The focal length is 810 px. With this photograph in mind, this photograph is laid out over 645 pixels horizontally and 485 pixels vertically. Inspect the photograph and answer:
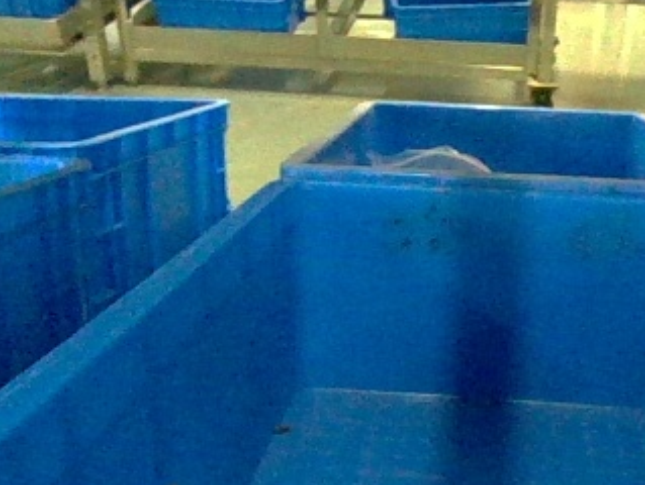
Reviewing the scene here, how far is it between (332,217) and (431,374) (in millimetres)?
135

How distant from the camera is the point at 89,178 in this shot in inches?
25.10

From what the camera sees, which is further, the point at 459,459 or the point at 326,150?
the point at 326,150

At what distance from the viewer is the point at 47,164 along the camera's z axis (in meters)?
0.64

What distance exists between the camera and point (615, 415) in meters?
0.56

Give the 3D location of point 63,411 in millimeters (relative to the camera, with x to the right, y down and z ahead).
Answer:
(-78, 52, 253)

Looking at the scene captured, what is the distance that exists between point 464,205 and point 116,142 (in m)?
0.33

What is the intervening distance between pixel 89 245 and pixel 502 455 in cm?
37.6

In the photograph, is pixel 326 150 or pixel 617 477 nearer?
pixel 617 477

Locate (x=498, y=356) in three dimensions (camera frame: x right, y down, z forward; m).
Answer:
(0.127, 0.082, 0.572)

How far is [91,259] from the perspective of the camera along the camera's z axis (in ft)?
2.28

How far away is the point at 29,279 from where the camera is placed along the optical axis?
55.9cm

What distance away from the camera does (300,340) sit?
58.3 centimetres

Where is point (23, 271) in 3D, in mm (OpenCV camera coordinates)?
(-191, 21, 550)

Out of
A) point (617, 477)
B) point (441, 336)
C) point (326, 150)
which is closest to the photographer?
point (617, 477)

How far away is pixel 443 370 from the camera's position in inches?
22.85

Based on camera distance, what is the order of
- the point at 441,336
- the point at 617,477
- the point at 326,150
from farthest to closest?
the point at 326,150
the point at 441,336
the point at 617,477

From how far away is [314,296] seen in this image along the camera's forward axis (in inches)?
22.93

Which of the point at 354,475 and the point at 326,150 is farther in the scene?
the point at 326,150

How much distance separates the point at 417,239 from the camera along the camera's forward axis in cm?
56.2

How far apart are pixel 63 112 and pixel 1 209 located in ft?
2.01

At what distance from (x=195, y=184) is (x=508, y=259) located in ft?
1.57

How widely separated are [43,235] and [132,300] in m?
0.27
